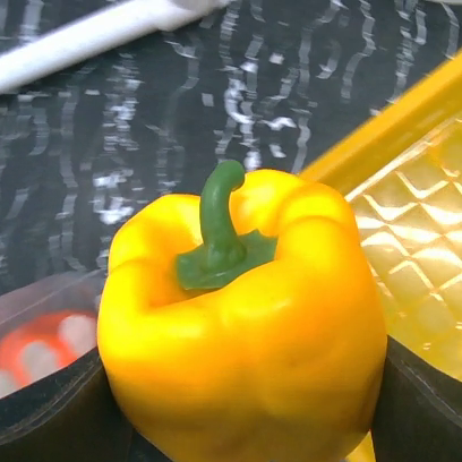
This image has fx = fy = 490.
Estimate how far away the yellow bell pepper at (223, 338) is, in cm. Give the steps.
Real size ≈ 6.3 cm
Edges: (107, 371), (378, 296)
Size in the image = √((378 − 107)² + (371 − 296)²) = 281 px
Depth = focal length × real size ÷ size in the image = 490 × 6.3 ÷ 281 = 11.0 cm
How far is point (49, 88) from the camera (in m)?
0.411
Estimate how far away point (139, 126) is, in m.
0.388
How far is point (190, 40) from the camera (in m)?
0.377
